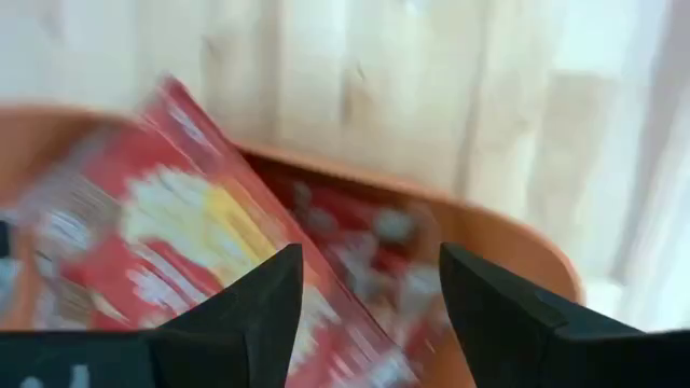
Question: In this photo, does the spot at (x=678, y=304) lie less than 69 centimetres from the point the shot was taken from?
Answer: Yep.

Question: In this photo, does the spot at (x=513, y=39) lie less than 10 centimetres from the point the shot was taken from?
Answer: Nope.

Question: In this photo, does the spot at (x=496, y=330) lie less than 10 centimetres from the point the shot was taken from?
Answer: Yep.

Question: In this photo, does the spot at (x=535, y=352) lie less than 10 centimetres from the point the shot was taken from?
Answer: Yep.

Question: In this photo, does the spot at (x=501, y=175) lie less than 10 centimetres from the point the shot was taken from?
Answer: Nope.

